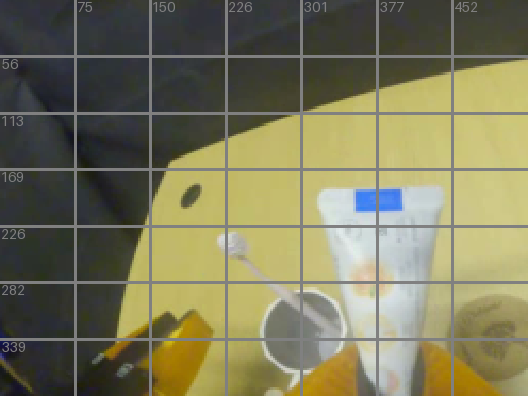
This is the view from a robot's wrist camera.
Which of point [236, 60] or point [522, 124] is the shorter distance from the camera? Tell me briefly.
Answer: That would be point [522, 124].
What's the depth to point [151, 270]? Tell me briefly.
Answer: It's 54.1 centimetres away.
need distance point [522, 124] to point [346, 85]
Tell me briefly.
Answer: Best guess: 29.7 centimetres.
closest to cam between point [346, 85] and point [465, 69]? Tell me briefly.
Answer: Closer: point [465, 69]
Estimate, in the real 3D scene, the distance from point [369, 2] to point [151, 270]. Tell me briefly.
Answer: Roughly 56.7 centimetres in a straight line.
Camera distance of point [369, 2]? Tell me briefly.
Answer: Maybe 39.4 centimetres.
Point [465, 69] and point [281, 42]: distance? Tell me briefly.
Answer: Best guess: 29.7 centimetres.
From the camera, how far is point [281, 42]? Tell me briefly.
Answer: Close to 49.4 centimetres.
